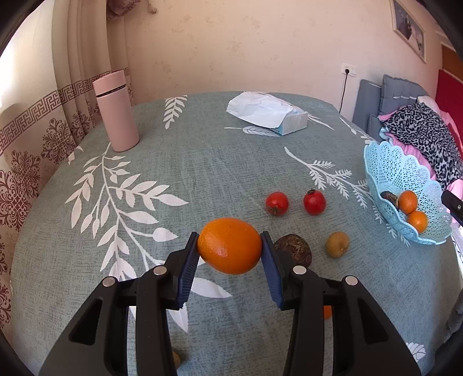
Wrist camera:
(1) To fix the centring error on the pink bottle @ (113, 99), should the camera be rotated right or left?
Solution: left
(2) When rendering a z-buffer whose values increase with distance from the camera, which has the smaller value, the pink bottle @ (113, 99) or the orange @ (229, 243)?
Solution: the orange
(3) Pulled directly away from the camera, would the smaller red tomato @ (277, 202) lead the way ahead of the orange @ (229, 243)?
Solution: yes
(4) If someone viewed this photo upside down, would the smaller red tomato @ (277, 202) look lower than the pink bottle @ (113, 99) to them?
Solution: no
(5) In a photo editor, should I drag the smaller red tomato @ (277, 202) left or right to bring it horizontally closer to the pink bottle @ (113, 99)?
Solution: left
